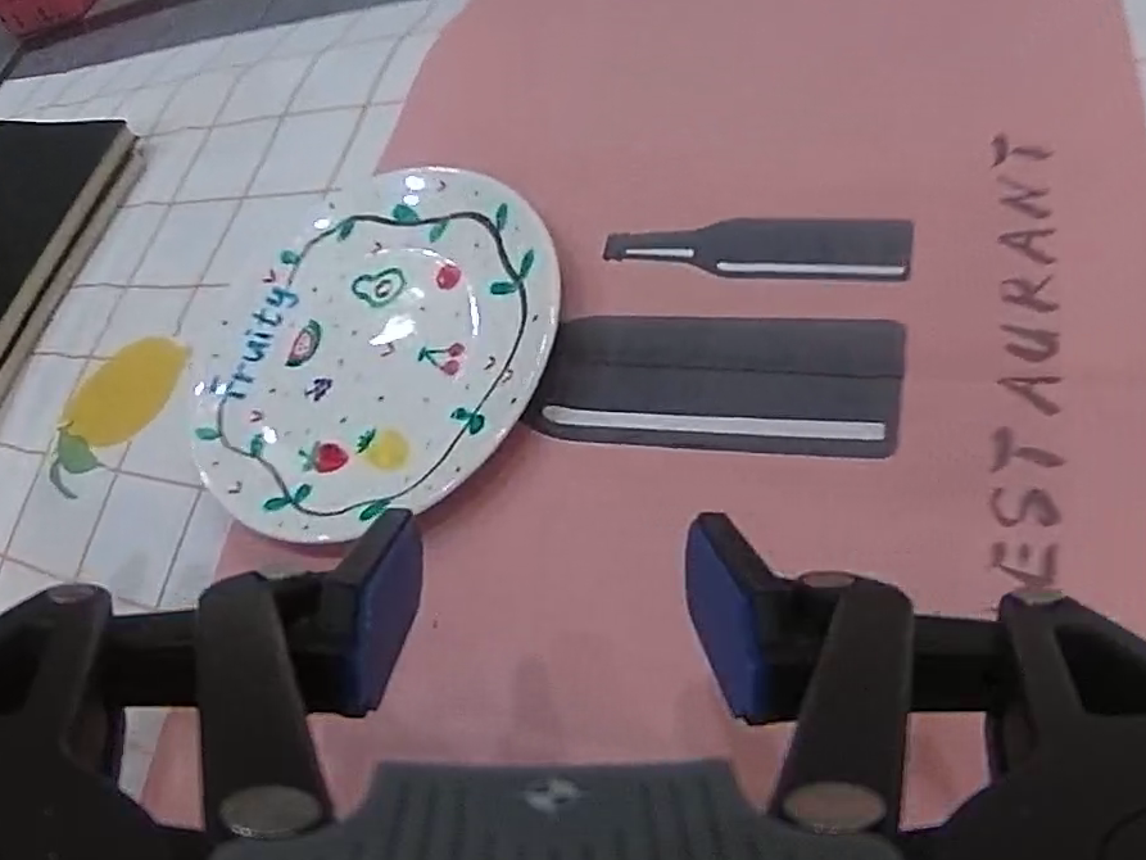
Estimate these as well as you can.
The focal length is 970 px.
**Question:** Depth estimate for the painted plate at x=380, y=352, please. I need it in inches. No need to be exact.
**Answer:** 13 in or so.

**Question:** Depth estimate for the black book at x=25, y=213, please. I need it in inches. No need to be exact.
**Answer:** 17 in or so.

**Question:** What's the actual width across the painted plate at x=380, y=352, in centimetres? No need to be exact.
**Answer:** Looks like 14 cm.

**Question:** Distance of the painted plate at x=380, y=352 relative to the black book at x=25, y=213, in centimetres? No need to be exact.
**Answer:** Somewhere around 25 cm.

